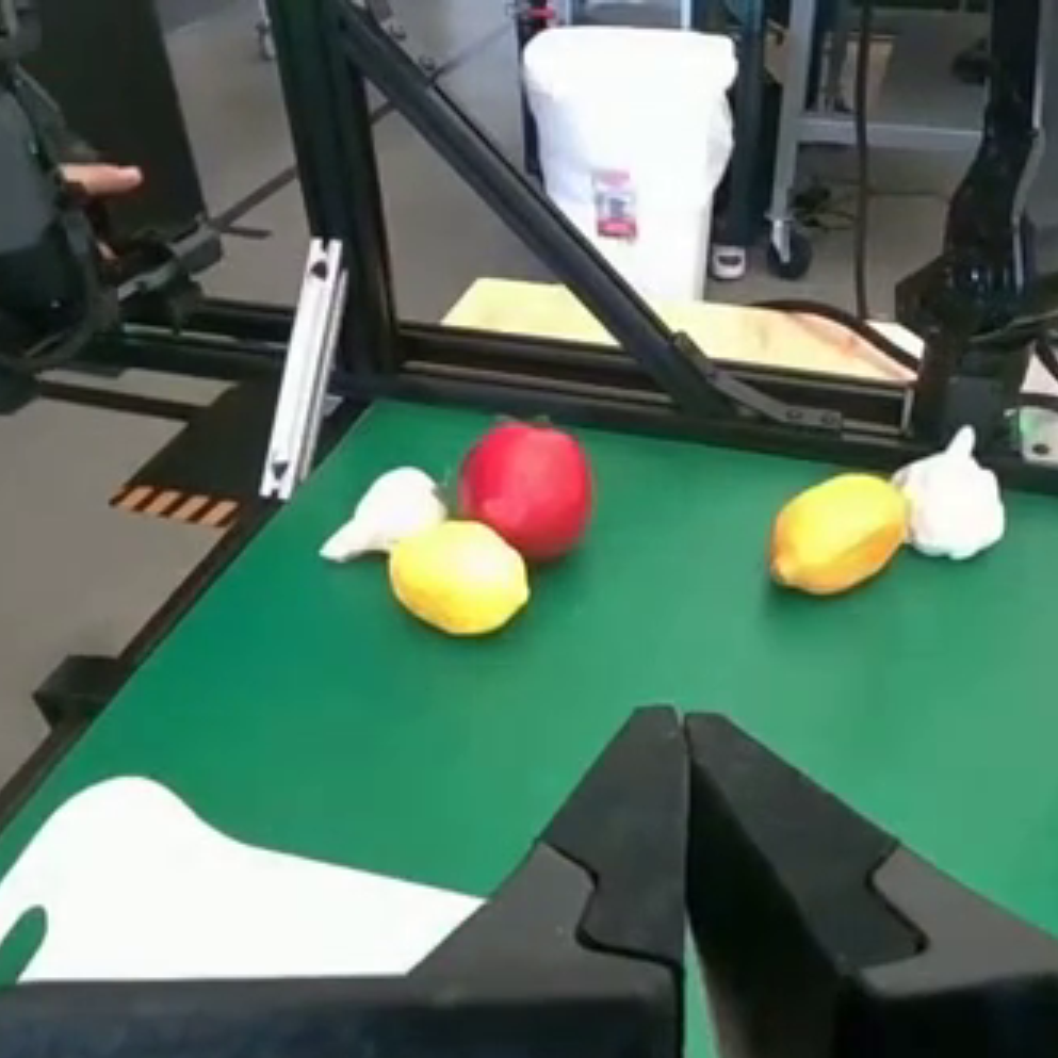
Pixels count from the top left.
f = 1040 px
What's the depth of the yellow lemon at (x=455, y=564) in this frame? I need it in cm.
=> 47.4
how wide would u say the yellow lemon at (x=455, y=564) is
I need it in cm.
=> 6.3
